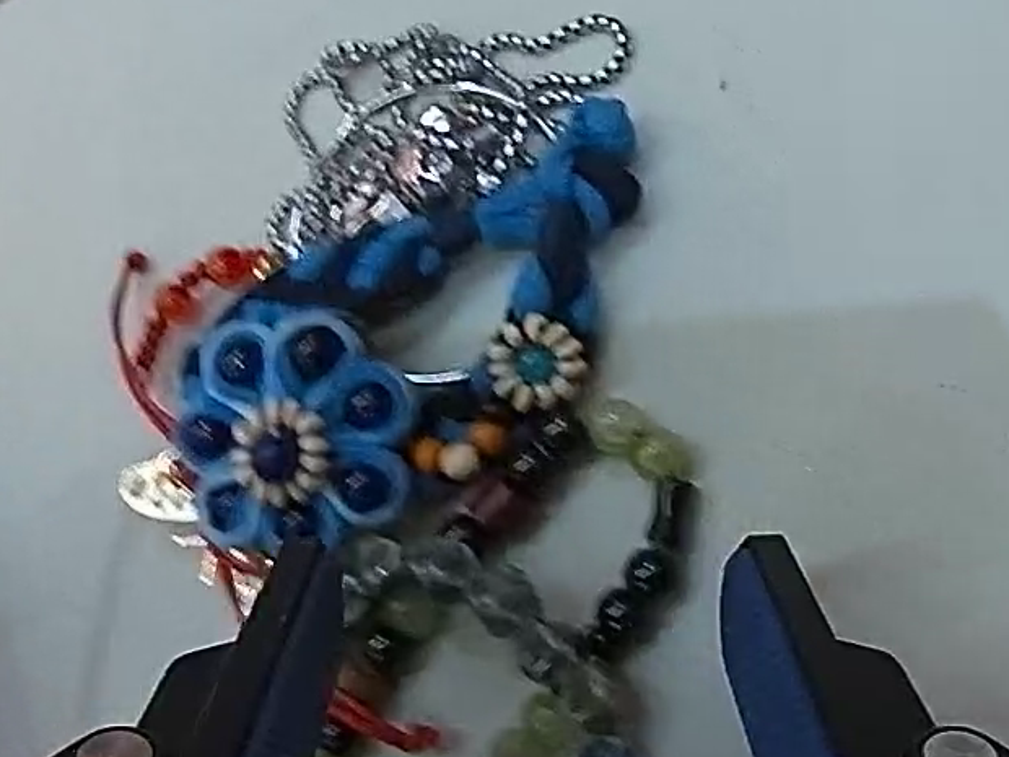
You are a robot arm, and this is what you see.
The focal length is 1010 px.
**Find the depth of the flower located at 536,360.**
14.8 cm

**how wide would u say the flower located at 536,360 is**
1.5 cm

